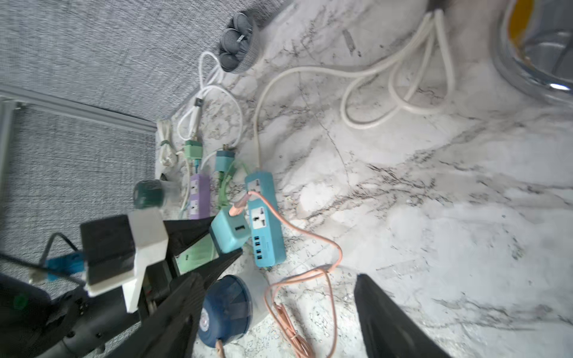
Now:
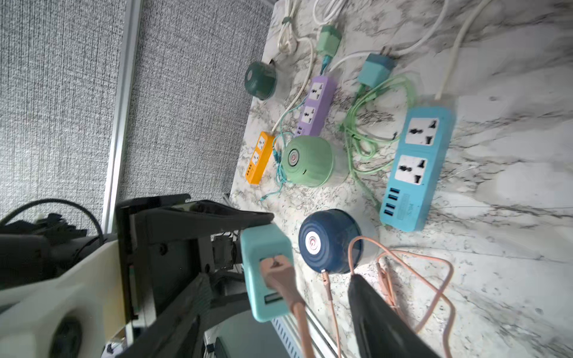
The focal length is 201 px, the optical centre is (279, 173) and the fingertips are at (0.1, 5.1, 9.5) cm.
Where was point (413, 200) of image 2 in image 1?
[267, 239]
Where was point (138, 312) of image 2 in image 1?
out of view
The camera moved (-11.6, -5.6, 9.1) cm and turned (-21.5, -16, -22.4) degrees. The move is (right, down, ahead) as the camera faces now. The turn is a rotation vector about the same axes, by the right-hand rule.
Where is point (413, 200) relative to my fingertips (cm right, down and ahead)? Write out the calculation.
In image 1: (267, 239)
Lens distortion: small
Without the rotation = (267, 239) rotated by (21.5, 16, 22.4) degrees = (313, 165)
Disparity in x = 313 - 413 = -100 px
Pixels from centre = 313 - 279 = 34 px
Depth = (focal length · move right - pixels from centre · move ahead) / disparity = (201 · (-11.6) - 34 · 9.1) / (-100) = (-2331.6 - 309.4) / (-100) = -2641 / (-100) = 26.4 cm
Right of the camera ≈ 17.7 cm
Down from the camera ≈ 3.4 cm
Offset = (right, down, depth) - fingertips = (17.7, 3.4, 26.4) - (0.1, 5.1, 9.5) = (17.6, -1.7, 16.9) cm
Would closing now pinch that exact spot? no
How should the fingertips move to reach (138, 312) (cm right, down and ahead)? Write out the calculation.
In image 1: out of view, so can't triangulate
Estimated depth ≈ 12.9 cm
Right of the camera ≈ -9.0 cm
Down from the camera ≈ 8.4 cm
Offset = (right, down, depth) - fingertips = (-9.0, 8.4, 12.9) - (0.1, 5.1, 9.5) = (-9.1, 3.3, 3.4) cm
Would closing now pinch that exact spot? no
